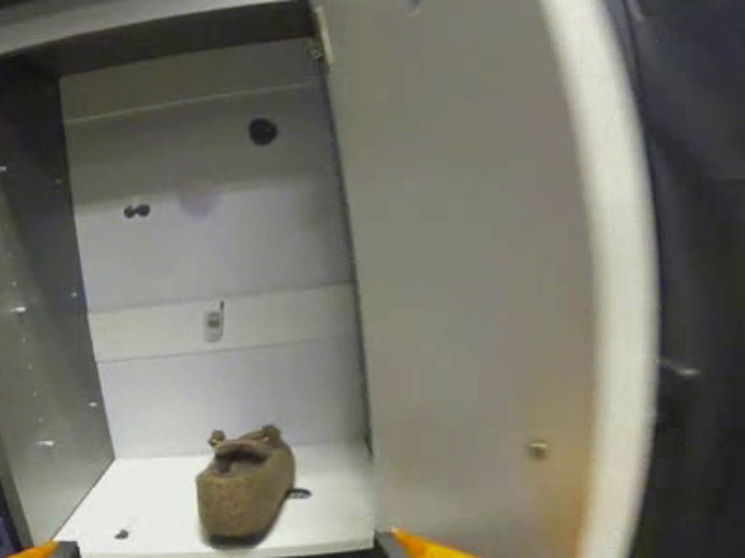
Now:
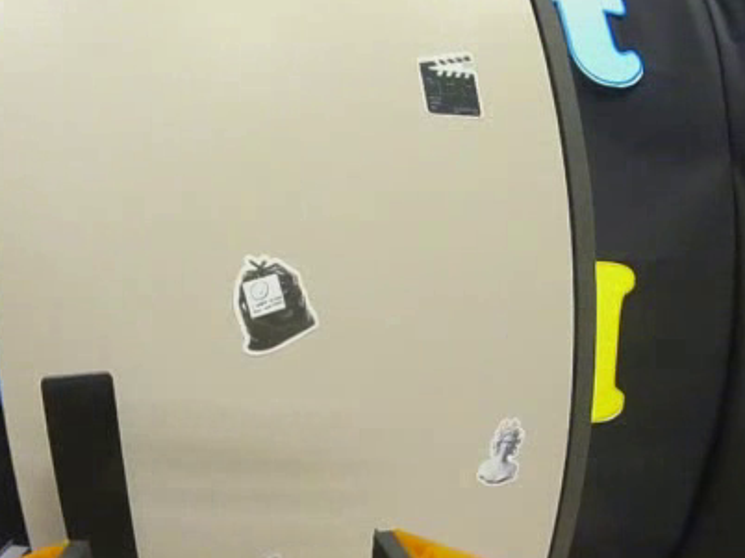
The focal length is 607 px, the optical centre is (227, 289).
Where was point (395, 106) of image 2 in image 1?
moved
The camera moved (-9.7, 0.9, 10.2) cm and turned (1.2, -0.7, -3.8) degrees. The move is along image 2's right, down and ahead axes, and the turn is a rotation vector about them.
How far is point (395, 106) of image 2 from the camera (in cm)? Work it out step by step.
Match in image 1: it moved, so can't triangulate
Depth by eye ≈ 31.5 cm
